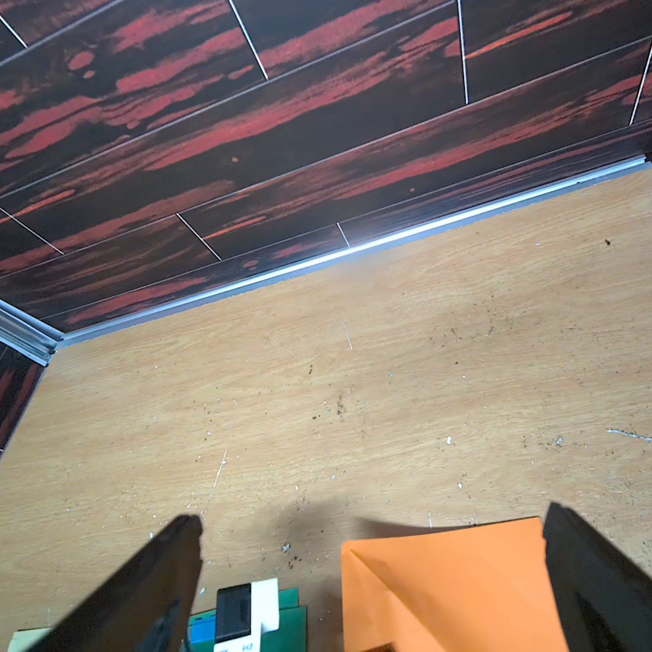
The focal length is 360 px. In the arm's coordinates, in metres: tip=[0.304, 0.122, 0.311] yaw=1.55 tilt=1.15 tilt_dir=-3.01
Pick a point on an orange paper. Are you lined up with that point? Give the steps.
Orange paper: at (453, 591)
Where the gripper would land if lowered straight down: (471, 602)
Gap right in the picture ≈ -0.014 m
Gap up in the picture ≈ 0.008 m
Picture right, in the arm's axes = (cos(yaw), sin(yaw)) = (cos(1.55), sin(1.55)) = (0.021, 1.000)
Picture up, in the arm's axes = (-sin(yaw), cos(yaw)) = (-1.000, 0.021)
Move = gap right × picture right + gap up × picture up = -0.014 × (0.021, 1.000) + 0.008 × (-1.000, 0.021) = (-0.008, -0.014) m
Target = tip + move = (0.304, 0.122) + (-0.008, -0.014) = (0.296, 0.108) m
Distance to move = √((-0.008)² + (-0.014)²) = 0.016 m
Lined up (within 0.02 m)? 0.016 < 0.02, so yes
